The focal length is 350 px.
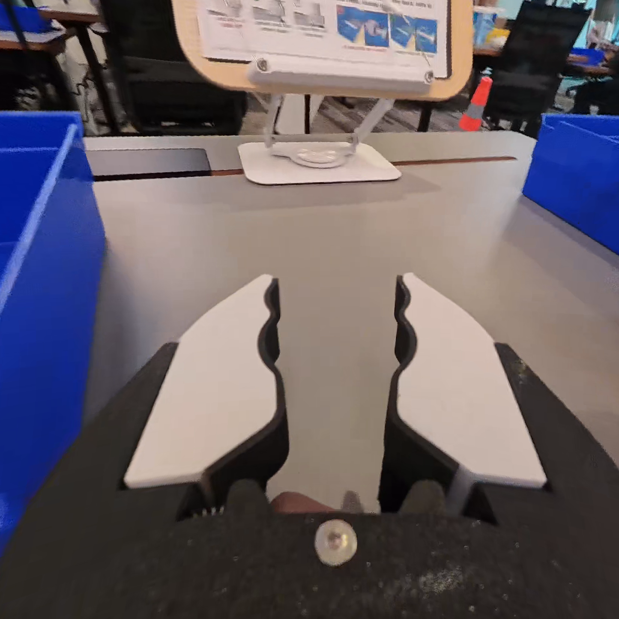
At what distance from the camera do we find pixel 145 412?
7.7 cm

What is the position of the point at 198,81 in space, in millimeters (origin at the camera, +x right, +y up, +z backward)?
(-462, 977, -1511)

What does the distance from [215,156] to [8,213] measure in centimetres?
28.0

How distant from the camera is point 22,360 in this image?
0.435 feet

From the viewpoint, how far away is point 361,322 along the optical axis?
266 mm

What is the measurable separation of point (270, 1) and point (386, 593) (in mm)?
467

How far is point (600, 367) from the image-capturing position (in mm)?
235

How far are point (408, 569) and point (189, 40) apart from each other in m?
0.442

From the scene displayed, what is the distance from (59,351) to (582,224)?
1.683 ft

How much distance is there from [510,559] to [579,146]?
1.597 ft

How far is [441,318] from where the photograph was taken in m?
0.098

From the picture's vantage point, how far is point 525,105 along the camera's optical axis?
2398 millimetres

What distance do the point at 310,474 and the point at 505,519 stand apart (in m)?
0.141

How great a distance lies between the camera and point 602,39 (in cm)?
286.2

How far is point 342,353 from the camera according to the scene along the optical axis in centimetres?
24.3

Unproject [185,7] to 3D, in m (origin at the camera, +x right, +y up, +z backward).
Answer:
(-0.116, 0.290, -0.339)

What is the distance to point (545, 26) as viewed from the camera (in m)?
2.045

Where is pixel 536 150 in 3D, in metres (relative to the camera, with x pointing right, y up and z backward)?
(0.305, 0.213, -0.430)
